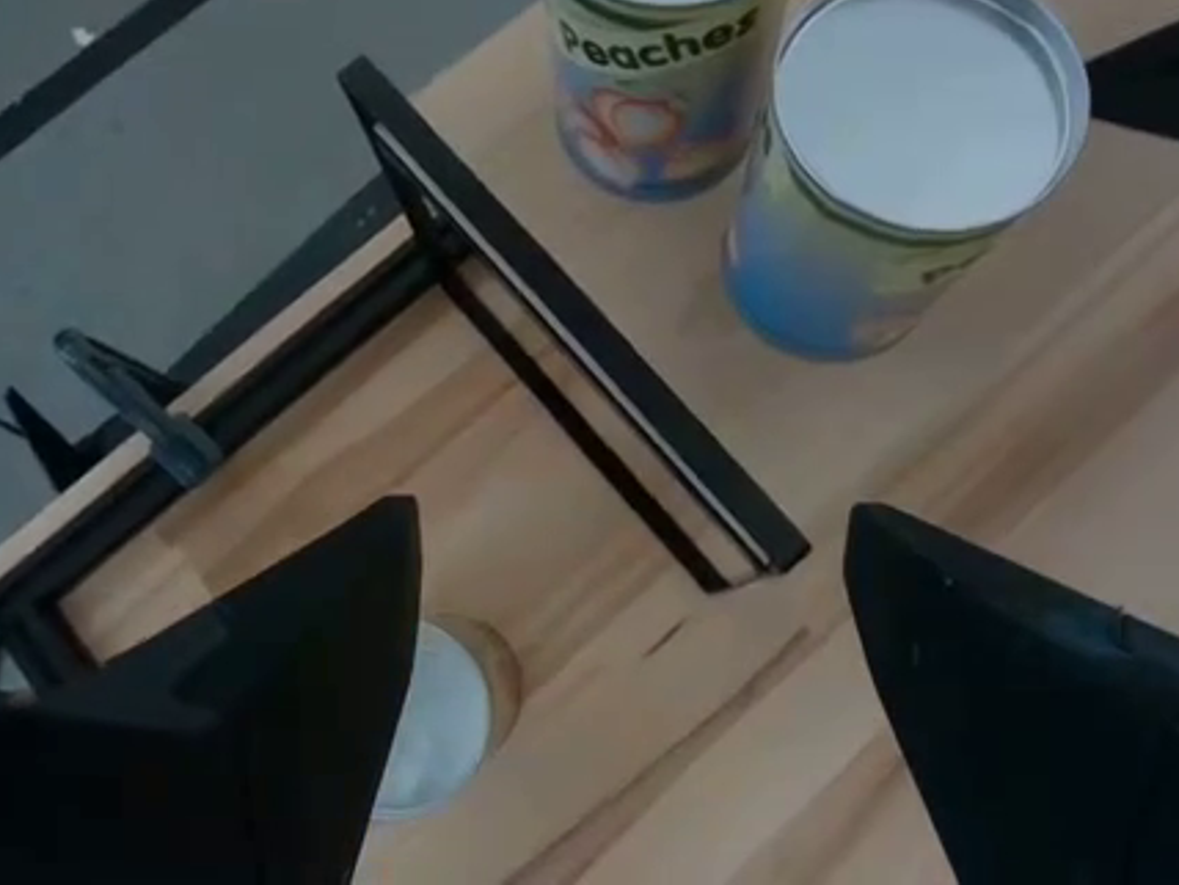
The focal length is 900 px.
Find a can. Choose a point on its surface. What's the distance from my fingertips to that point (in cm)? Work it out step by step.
Where the fingertips would meet: pixel (652, 553), depth ~ 11.0 cm
Can: pixel (924, 130), depth ~ 19.3 cm
Ahead = object depth - fingertip depth = 19.3 - 11.0 = 8.3 cm
Right of the fingertips ~ 6.7 cm
Down from the fingertips ~ -7.7 cm
Distance = sqrt(ahead**2 + right**2 + down**2) = sqrt(8.3**2 + 6.7**2 + (-7.7)**2) = 13.2 cm
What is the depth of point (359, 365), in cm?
44.1
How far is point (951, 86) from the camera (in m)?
0.195
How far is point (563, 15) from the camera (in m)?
0.225
